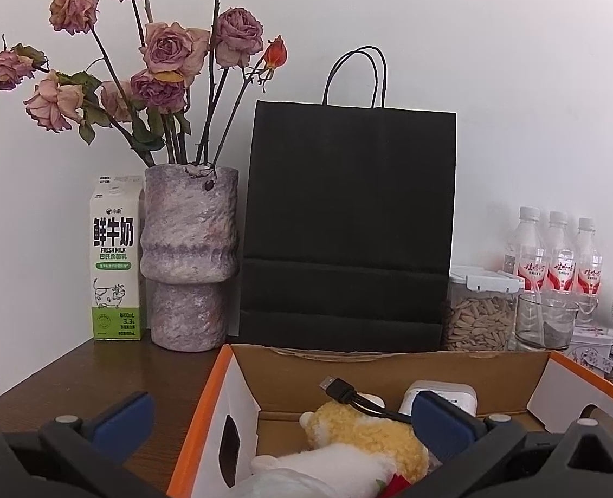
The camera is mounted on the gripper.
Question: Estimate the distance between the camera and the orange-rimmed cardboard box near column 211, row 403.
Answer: Somewhere near 0.231 meters.

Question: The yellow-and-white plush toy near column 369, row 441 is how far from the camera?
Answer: I'd estimate 0.221 meters.

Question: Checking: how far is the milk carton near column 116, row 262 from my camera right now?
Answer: 0.512 meters from the camera.

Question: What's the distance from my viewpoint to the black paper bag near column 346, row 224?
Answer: Around 0.485 meters.

